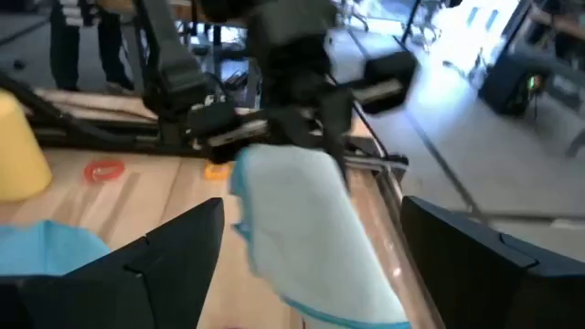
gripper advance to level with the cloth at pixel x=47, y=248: 18.0 centimeters
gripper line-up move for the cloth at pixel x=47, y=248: Left 28.4 centimeters, then down 15.1 centimeters
